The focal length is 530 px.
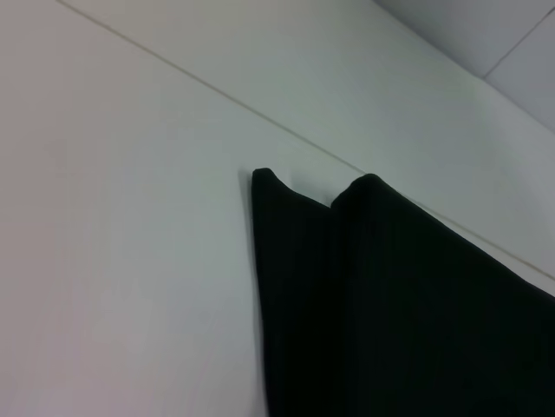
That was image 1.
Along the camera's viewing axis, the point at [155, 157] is 276 mm out.
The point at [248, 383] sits 213 mm from the camera.
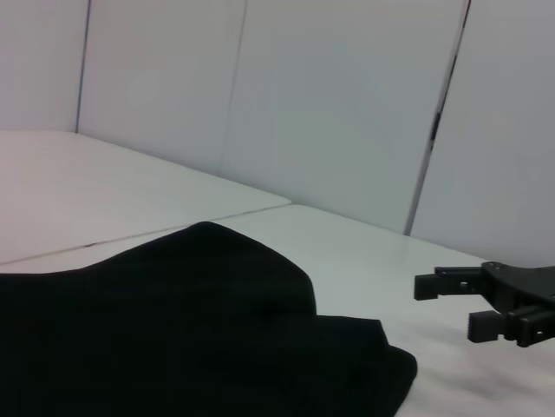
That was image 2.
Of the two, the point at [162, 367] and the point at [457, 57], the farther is the point at [457, 57].
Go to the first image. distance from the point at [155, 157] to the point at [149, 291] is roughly 87 mm
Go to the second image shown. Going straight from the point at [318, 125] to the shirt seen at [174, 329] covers 575 mm.
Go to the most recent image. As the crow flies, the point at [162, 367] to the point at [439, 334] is 261 mm.
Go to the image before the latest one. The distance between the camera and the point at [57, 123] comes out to 250 mm.
